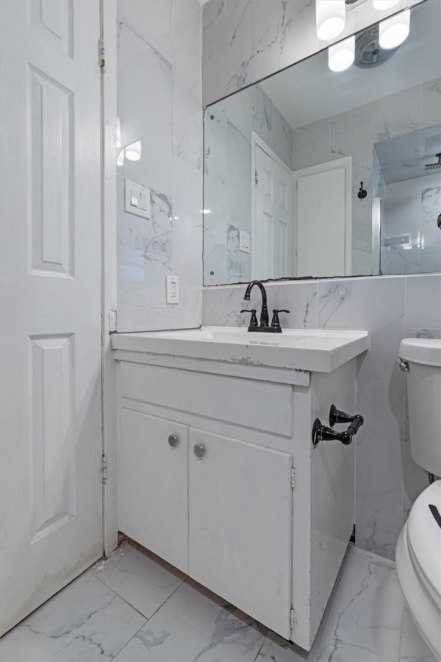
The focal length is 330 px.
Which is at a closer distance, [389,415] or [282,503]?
[282,503]

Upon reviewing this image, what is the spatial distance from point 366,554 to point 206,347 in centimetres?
102

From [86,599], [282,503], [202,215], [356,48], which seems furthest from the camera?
[202,215]

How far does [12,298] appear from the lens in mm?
905

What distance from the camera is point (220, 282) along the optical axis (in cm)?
159

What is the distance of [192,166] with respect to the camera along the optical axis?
1552 mm

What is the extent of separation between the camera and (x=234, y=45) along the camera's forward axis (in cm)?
150

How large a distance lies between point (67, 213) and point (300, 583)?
48.1 inches

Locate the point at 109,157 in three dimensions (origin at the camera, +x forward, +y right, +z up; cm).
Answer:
(116, -39, 62)

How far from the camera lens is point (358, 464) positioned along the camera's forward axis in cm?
122

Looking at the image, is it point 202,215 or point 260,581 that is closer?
point 260,581

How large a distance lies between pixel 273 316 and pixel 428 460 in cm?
70

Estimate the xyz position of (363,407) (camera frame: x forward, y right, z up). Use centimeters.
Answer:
(120, 53, -28)

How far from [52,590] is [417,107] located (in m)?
1.99

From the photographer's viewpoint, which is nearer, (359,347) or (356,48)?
(359,347)

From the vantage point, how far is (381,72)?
3.90 feet

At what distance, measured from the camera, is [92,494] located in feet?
3.76

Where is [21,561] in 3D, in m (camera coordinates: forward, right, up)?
(0.94, -0.58, -0.67)

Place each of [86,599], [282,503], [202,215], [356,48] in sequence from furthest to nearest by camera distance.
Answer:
1. [202,215]
2. [356,48]
3. [86,599]
4. [282,503]

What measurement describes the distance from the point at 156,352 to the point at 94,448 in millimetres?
439

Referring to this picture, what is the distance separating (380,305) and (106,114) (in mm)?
1181

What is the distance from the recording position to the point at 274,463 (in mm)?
793

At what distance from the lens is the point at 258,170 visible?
1.51m
